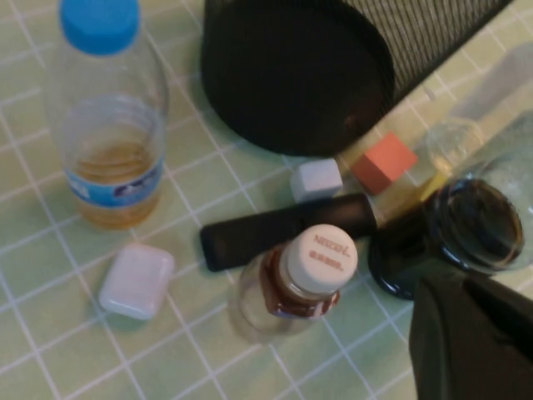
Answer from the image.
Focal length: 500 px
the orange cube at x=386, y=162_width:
3.3cm
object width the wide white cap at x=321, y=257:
3.5cm
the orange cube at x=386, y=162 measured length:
4.8cm
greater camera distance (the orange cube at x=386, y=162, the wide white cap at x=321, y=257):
The orange cube
